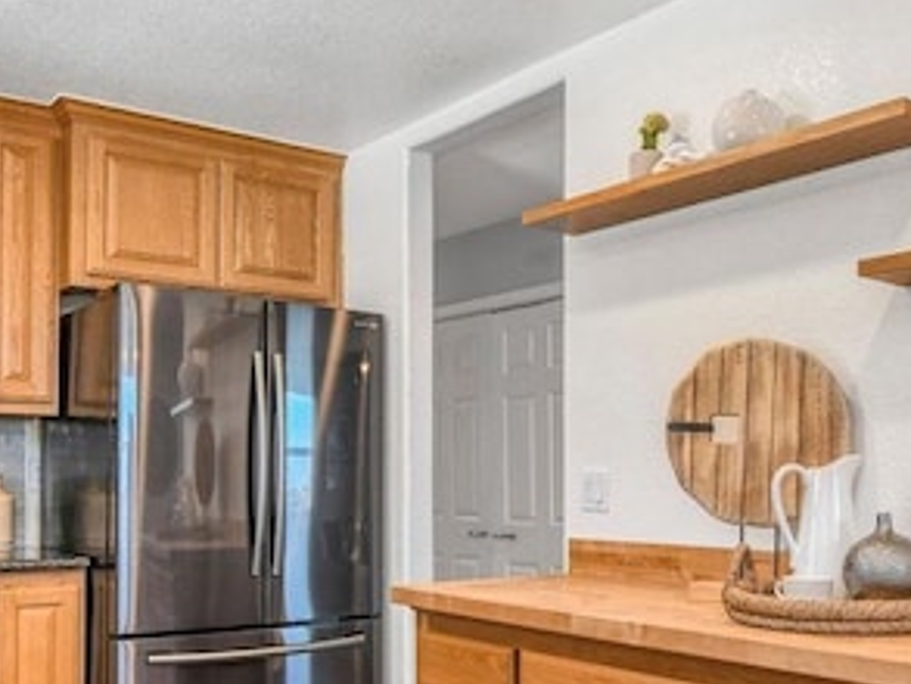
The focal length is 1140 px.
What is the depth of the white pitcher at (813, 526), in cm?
219.7
